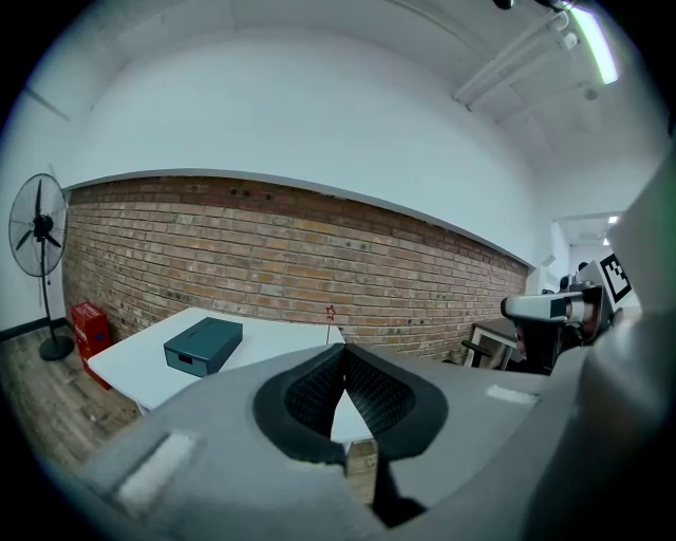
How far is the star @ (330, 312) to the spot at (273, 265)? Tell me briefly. Straight line: 0.377 metres.
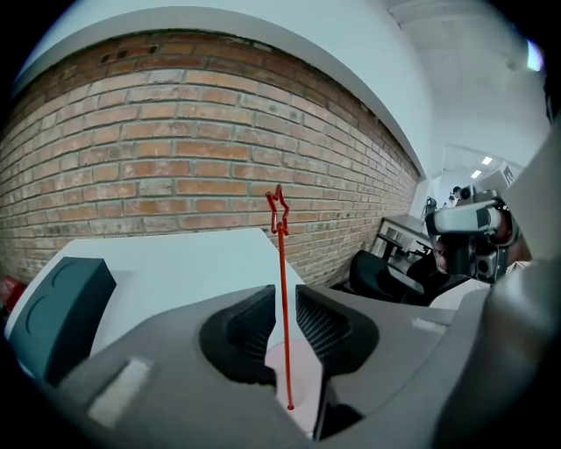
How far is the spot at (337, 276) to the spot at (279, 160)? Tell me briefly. Straight line: 1.092 metres.
